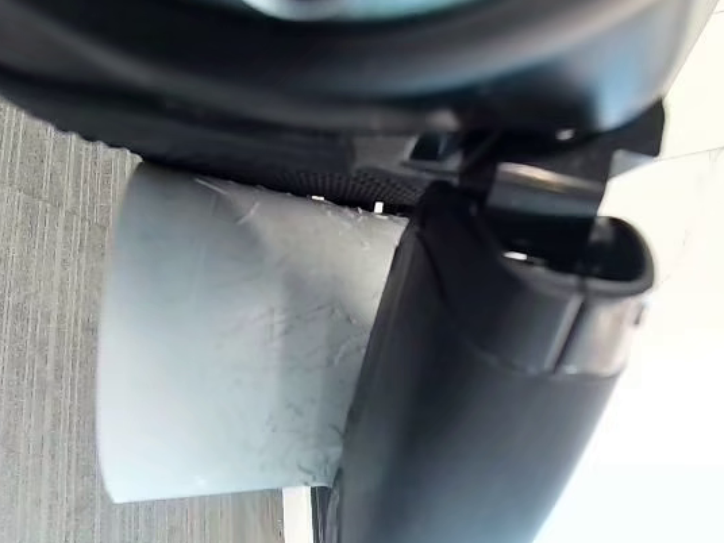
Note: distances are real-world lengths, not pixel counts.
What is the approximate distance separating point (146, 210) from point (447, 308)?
0.217 ft

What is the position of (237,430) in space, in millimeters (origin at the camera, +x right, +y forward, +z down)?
(-27, 88, 35)

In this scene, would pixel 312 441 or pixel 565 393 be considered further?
pixel 312 441

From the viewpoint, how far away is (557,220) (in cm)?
6.1

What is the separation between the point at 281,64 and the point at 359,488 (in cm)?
7.0

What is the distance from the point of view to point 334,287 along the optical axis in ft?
0.308

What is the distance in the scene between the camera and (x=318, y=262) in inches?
3.70

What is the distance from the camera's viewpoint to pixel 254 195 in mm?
94

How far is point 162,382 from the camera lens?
0.276ft

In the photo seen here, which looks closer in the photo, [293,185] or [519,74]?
[519,74]

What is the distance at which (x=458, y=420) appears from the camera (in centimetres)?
6.0

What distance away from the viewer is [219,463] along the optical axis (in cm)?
8.9

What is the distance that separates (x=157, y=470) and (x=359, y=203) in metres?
0.076

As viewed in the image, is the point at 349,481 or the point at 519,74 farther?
the point at 349,481

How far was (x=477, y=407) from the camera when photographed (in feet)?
0.193

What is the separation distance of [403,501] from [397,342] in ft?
0.091

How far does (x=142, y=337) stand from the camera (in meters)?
0.083

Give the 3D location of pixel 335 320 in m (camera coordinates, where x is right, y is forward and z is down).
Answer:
(-0.006, 0.092, 0.011)

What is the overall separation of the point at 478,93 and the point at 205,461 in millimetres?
87

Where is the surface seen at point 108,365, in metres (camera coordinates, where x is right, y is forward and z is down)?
(-0.051, 0.083, 0.019)
